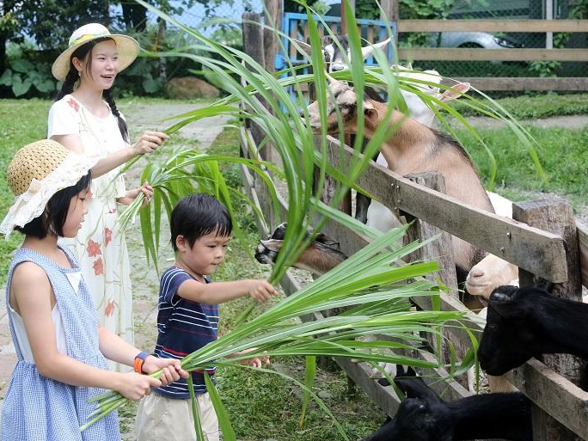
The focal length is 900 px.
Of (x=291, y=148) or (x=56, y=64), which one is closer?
(x=291, y=148)

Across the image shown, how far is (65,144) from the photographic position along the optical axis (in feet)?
13.6

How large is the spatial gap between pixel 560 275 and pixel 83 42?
8.58ft

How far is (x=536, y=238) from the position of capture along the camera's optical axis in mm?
2594

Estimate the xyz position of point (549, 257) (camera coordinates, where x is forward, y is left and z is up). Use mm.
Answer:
(2555, -725, -105)

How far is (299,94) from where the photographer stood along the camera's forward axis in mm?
2733

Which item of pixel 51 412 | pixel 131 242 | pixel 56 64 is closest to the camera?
pixel 51 412

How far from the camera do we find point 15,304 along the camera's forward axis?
2.64m

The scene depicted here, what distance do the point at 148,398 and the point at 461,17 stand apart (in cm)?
1351

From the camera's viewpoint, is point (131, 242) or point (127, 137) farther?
point (131, 242)

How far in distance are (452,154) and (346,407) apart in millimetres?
1418

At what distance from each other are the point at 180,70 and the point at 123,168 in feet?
45.0

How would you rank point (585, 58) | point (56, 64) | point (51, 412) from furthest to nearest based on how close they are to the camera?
point (585, 58), point (56, 64), point (51, 412)

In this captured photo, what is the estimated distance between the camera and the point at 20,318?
2657 mm

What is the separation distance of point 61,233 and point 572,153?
27.0 ft

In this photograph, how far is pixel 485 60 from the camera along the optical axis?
14725 millimetres

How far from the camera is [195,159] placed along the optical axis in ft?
12.2

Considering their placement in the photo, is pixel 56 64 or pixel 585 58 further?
pixel 585 58

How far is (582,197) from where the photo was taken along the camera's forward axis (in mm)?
8687

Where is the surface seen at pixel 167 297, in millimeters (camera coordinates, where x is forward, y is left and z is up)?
(3198, 453, -274)

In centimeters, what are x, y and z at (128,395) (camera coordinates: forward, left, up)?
(260, 48, -51)

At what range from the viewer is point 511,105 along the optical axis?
13.5 m

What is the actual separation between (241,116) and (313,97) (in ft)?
6.59
